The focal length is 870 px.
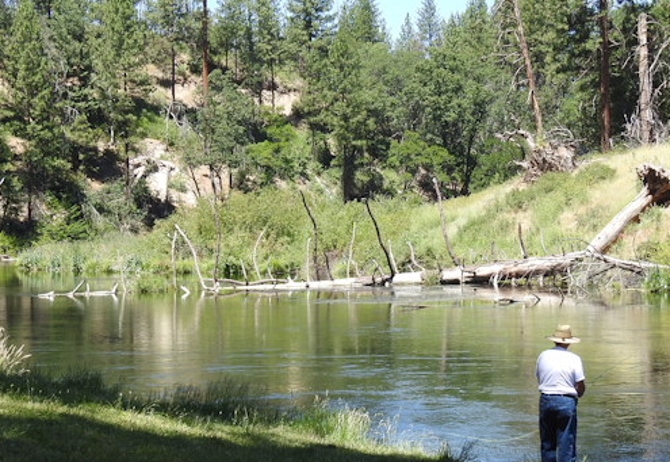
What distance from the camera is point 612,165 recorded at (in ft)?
149

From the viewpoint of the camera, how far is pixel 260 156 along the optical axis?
75819 millimetres

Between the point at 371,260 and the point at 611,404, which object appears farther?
the point at 371,260

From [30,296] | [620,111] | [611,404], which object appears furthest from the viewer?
[620,111]

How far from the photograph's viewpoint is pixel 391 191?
253 ft

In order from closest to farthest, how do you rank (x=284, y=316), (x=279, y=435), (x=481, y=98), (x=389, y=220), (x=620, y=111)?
(x=279, y=435) → (x=284, y=316) → (x=389, y=220) → (x=620, y=111) → (x=481, y=98)

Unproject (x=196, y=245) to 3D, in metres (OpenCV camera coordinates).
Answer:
(-7.72, 0.83, 48.87)

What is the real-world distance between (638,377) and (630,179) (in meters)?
26.9

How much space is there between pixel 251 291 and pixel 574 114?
1348 inches

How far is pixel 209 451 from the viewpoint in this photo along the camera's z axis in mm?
9420

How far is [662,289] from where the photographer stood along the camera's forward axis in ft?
109

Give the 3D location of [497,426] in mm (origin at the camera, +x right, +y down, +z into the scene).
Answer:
(2600, 3120, 13817)

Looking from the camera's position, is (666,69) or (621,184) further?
(666,69)

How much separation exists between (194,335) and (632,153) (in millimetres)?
29204

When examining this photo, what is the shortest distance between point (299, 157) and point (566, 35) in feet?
105

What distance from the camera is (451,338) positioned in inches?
942

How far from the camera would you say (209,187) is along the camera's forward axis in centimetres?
7847

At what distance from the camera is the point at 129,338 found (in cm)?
2510

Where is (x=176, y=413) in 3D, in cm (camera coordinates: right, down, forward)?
(-219, 253, 1210)

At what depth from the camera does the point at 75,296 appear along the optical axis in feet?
125

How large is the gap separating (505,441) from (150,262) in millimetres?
37037

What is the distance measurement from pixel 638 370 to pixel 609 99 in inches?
1656

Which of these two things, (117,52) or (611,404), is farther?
(117,52)
